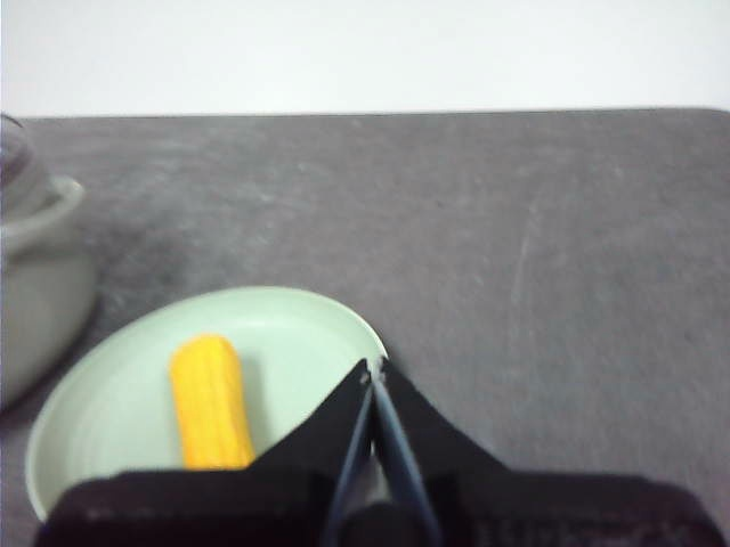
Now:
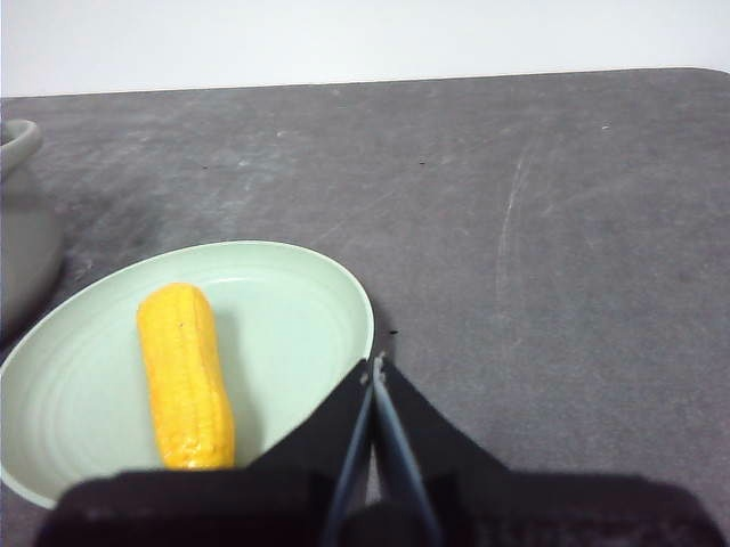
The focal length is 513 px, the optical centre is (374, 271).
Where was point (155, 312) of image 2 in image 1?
[188, 363]
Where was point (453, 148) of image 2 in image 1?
[469, 189]
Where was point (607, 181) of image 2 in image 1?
[618, 230]
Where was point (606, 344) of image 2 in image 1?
[612, 405]
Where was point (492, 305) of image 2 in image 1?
[504, 359]
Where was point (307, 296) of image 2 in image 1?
[327, 344]
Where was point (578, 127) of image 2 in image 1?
[592, 169]
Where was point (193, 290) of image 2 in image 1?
[220, 340]
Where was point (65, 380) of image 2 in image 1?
[101, 421]
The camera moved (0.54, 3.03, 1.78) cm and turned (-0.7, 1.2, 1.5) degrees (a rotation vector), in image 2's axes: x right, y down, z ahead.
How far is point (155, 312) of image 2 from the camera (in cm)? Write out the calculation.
Same point in image 1: (188, 363)
Lens distortion: small
Corrected for the turn = (188, 363) rotated by (0.7, -1.2, -1.5) degrees = (179, 362)
Shift in y = 362 - 312 = 50 px
Pixels from centre = 362 - 271 = 91 px
Depth = (focal length * move down - pixels from centre * move ahead) / shift = (513 * 3.03 - 91 * 1.78) / 50 = (1554.39 - 161.98) / 50 = 1392.41 / 50 = 27.8 cm
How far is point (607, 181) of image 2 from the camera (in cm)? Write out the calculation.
Same point in image 1: (618, 230)
Lens distortion: small
Corrected for the turn = (618, 230) rotated by (0.7, -1.2, -1.5) degrees = (604, 218)
Shift in y = 218 - 181 = 37 px
Pixels from centre = 218 - 271 = -53 px
Depth = (focal length * move down - pixels from centre * move ahead) / shift = (513 * 3.03 - (-53) * 1.78) / 37 = (1554.39 - (-94.34)) / 37 = 1648.73 / 37 = 44.6 cm
